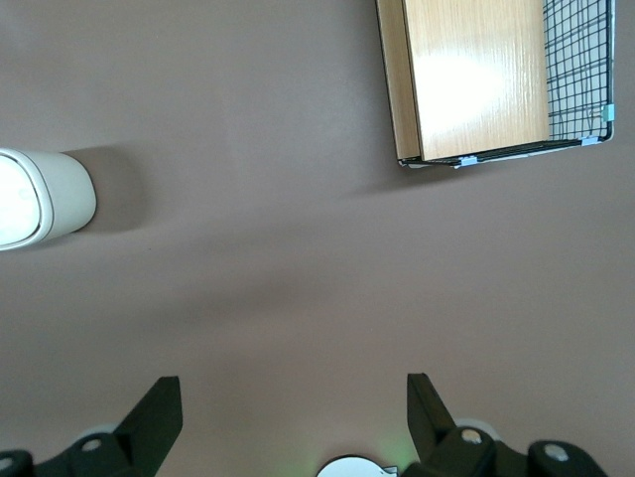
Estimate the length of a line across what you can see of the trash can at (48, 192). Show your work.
Actual size ~ 12.4 cm
Opposite edges: (48, 152), (48, 238)
Size in the image = 238 - 152 = 86 px
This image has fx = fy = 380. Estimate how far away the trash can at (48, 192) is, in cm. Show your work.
Depth = focal length * actual size / size in the image = 380 * 12.4 / 86 = 54.8 cm
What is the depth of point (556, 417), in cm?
71.6
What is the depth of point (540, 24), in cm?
44.6
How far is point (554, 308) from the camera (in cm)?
67.0
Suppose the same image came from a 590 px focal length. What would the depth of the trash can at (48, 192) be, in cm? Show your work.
Depth = focal length * actual size / size in the image = 590 * 12.4 / 86 = 85.1 cm
